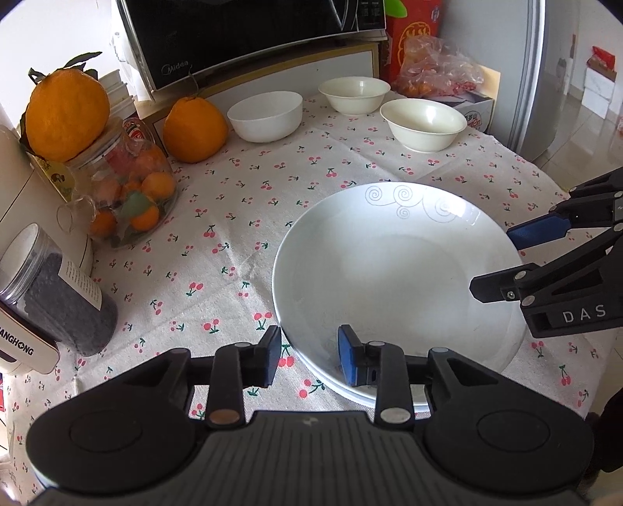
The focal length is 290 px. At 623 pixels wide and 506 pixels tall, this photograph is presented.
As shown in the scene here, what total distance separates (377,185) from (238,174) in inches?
7.88

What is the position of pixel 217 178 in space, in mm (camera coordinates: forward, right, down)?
(348, -117, -110)

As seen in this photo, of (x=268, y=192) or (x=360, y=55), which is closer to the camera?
(x=268, y=192)

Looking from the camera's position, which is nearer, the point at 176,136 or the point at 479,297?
the point at 479,297

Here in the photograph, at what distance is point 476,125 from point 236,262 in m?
0.797

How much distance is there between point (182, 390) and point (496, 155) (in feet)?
1.399

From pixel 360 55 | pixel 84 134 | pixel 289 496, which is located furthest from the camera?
pixel 360 55

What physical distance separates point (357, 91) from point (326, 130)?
0.425 ft

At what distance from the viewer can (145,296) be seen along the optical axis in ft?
0.820

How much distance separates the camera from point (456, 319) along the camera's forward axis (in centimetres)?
17.8

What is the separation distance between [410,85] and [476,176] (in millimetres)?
479

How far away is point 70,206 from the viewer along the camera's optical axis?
21.4 centimetres

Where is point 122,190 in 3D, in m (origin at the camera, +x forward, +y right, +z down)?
(0.269, -0.210, -0.083)

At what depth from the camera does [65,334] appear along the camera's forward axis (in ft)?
0.605

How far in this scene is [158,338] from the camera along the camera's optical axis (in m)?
0.220

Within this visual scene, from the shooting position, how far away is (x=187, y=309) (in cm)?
23.3

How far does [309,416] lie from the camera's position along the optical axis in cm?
6.1

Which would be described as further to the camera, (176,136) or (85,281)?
(176,136)

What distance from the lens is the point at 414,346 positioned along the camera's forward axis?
0.172 meters

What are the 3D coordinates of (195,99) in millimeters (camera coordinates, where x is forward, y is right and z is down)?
(334, -158, -229)

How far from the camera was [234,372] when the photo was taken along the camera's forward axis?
8.0cm

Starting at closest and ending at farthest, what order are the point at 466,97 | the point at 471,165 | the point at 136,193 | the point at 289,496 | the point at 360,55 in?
the point at 289,496 < the point at 136,193 < the point at 471,165 < the point at 360,55 < the point at 466,97
